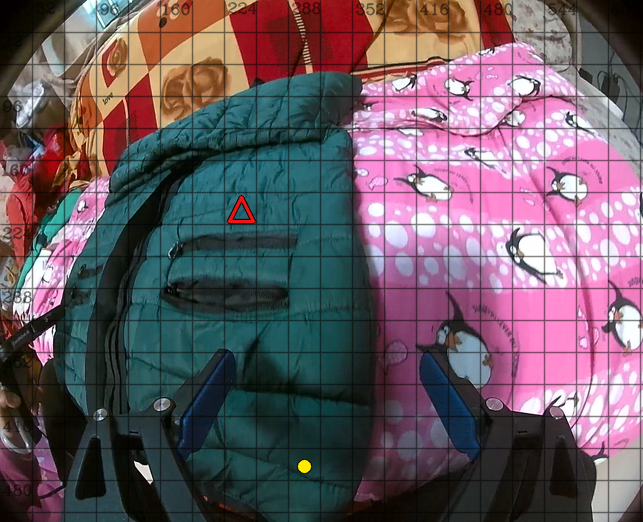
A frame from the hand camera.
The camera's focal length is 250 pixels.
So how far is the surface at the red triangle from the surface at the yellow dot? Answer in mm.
About 185 millimetres
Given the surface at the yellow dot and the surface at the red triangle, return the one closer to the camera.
The surface at the yellow dot
